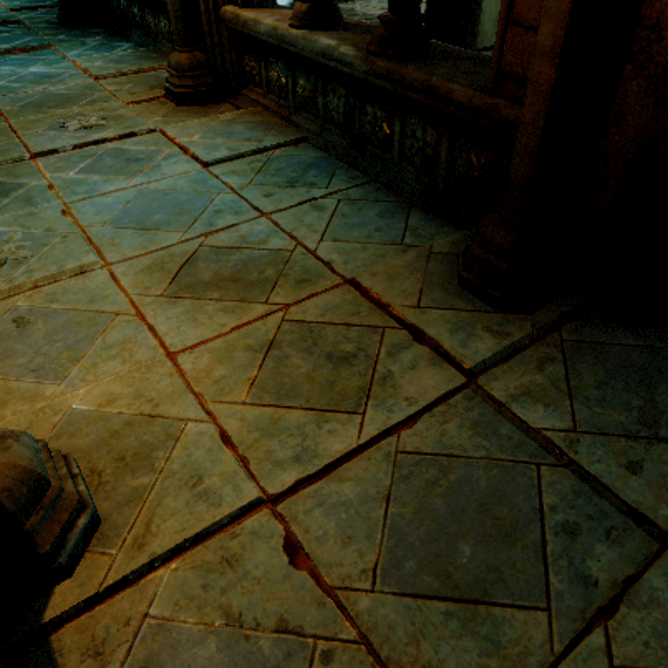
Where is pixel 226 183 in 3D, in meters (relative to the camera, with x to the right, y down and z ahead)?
(-0.76, -1.07, 3.79)

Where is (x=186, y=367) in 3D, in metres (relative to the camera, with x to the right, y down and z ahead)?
(-0.65, 0.15, 2.39)

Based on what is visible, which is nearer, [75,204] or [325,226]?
[325,226]

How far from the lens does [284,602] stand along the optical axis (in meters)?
1.61

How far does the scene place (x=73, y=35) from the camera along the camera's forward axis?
287 inches

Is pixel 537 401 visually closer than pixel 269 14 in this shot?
Yes

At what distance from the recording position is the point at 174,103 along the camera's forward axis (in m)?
5.12

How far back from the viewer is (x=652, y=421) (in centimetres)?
209

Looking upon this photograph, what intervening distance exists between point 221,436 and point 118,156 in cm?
302

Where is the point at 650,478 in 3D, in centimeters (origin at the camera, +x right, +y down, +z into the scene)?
(116, 53, 190)

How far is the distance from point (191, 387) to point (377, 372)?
0.80m

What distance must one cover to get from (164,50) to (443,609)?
6.69 m

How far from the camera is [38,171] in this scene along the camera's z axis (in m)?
3.98

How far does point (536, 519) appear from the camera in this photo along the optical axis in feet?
5.96

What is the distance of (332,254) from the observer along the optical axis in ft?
10.1

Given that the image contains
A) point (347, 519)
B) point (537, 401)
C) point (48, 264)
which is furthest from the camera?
point (48, 264)

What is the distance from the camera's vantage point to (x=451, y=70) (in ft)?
10.1

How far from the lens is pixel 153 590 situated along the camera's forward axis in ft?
5.41

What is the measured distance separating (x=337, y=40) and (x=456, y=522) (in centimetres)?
329

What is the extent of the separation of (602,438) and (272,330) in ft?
4.93

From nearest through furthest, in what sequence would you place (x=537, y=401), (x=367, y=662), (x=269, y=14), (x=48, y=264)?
(x=367, y=662), (x=537, y=401), (x=48, y=264), (x=269, y=14)

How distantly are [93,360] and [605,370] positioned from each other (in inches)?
90.2

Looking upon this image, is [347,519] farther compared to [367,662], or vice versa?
[347,519]
